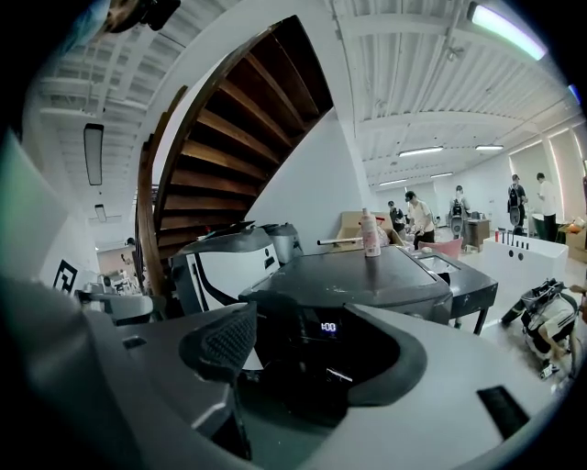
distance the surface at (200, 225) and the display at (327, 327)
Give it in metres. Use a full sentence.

A string stretched from the surface at (200, 225) to the display at (327, 327) would measure 1.843 m.

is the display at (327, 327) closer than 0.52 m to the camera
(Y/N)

Y

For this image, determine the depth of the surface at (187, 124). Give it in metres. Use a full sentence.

Relative to the camera, the surface at (187, 124) sits at a depth of 0.664 m.

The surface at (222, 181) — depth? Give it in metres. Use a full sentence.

Along the camera's viewing axis, the surface at (222, 181) is 1.400 m out.

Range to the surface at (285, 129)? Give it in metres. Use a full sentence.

The estimated depth of the surface at (285, 129) from the camera is 1.497 m.

